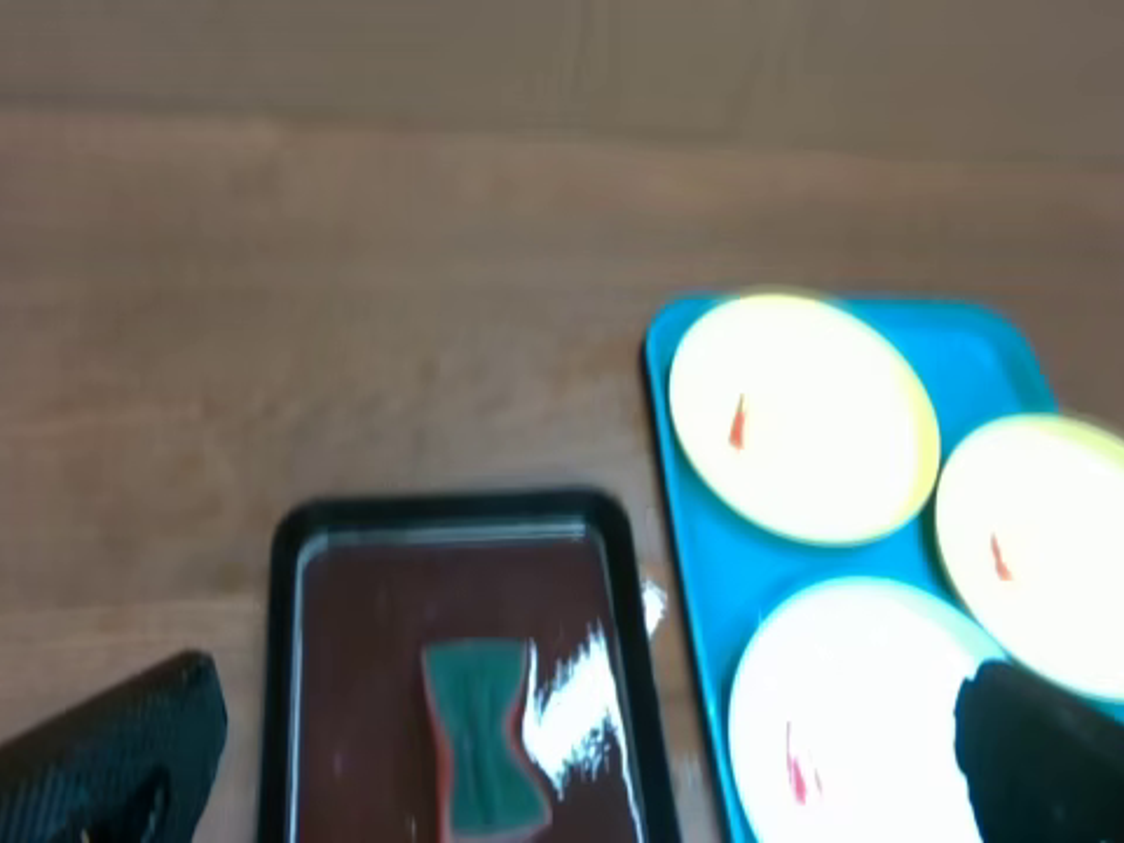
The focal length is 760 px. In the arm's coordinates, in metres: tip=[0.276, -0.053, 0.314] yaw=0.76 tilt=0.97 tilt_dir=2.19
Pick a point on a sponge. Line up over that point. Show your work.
Sponge: pixel (492, 799)
Where the gripper would land: (461, 801)
Gap right in the image ≈ 0.015 m
Gap up in the image ≈ 0.001 m
Image right, in the arm's axes = (cos(yaw), sin(yaw)) = (cos(0.76), sin(0.76)) = (0.725, 0.689)
Image up, in the arm's axes = (-sin(yaw), cos(yaw)) = (-0.689, 0.725)
Move = gap right × image right + gap up × image up = 0.015 × (0.725, 0.689) + 0.001 × (-0.689, 0.725) = (0.010, 0.011) m
New position = tip + move = (0.276, -0.053) + (0.010, 0.011) = (0.286, -0.042) m
Distance to move = √(0.010² + 0.011²) = 0.015 m
Lined up before the move (within 0.02 m)? 0.015 < 0.02, so yes
